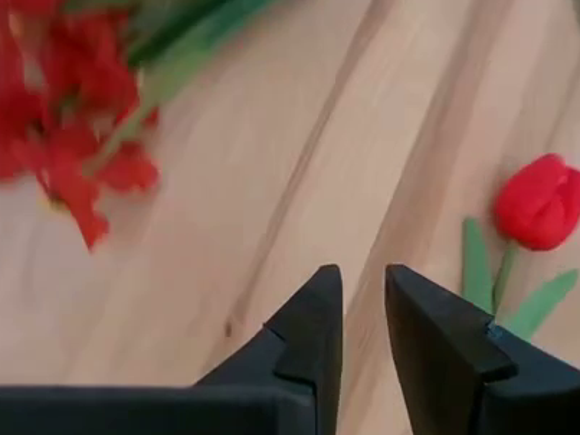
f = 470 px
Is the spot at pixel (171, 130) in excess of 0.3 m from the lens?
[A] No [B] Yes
A

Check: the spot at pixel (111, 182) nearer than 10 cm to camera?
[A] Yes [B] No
B

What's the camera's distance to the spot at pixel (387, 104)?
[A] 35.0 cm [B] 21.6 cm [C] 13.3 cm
B

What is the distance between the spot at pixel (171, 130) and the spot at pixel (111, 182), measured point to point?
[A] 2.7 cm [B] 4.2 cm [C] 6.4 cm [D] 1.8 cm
B

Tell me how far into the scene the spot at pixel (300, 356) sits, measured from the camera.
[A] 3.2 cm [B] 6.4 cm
B

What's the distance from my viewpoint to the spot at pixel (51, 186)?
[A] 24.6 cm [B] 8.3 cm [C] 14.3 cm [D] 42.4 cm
C

